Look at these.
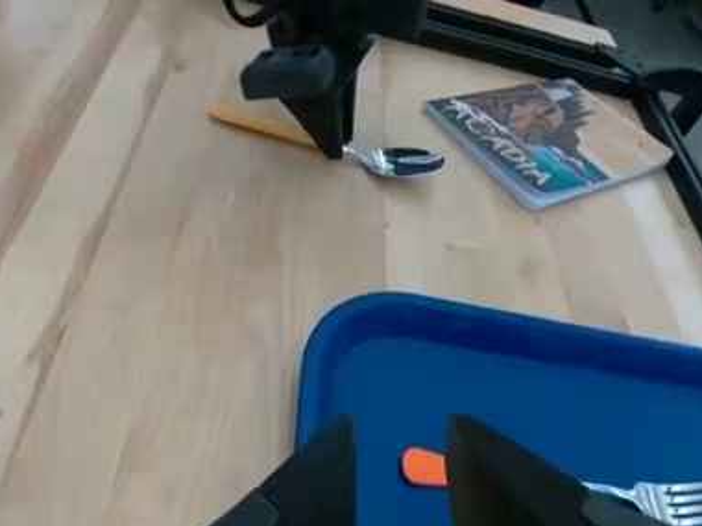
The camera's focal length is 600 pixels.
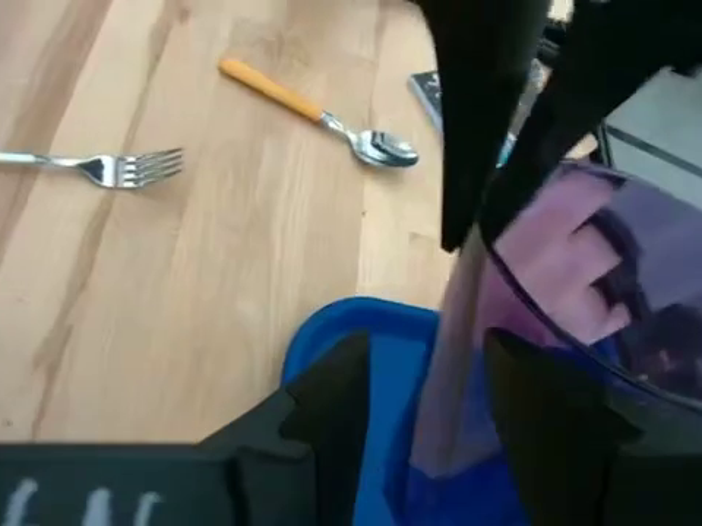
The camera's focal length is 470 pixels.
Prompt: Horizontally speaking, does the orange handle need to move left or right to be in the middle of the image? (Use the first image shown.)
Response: Right

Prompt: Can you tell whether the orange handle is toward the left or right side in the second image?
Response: Left

